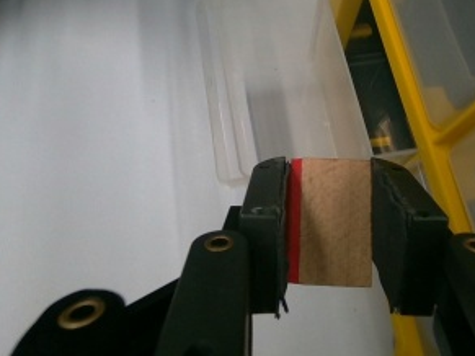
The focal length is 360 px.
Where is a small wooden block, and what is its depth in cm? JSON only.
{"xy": [328, 183], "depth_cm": 8.1}
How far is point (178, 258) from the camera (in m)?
0.255
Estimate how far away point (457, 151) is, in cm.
15.7
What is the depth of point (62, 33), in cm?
30.7
